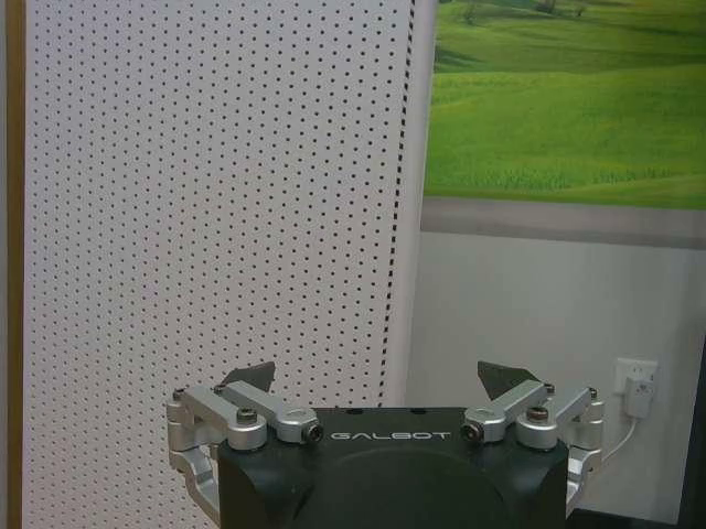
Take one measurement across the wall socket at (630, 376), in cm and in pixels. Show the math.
Actual size: about 8.0 cm
Opposite edges: (616, 376), (654, 376)
Size in the image = 654 - 616 = 38 px
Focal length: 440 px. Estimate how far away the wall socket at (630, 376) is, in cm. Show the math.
Distance from the camera = focal length * actual size / size in the image = 440 * 8.0 / 38 = 92.6 cm
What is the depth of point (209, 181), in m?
0.56
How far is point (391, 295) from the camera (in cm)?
53.8
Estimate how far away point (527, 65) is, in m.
0.97
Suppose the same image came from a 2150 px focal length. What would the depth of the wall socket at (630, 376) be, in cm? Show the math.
Distance from the camera = focal length * actual size / size in the image = 2150 * 8.0 / 38 = 452.6 cm
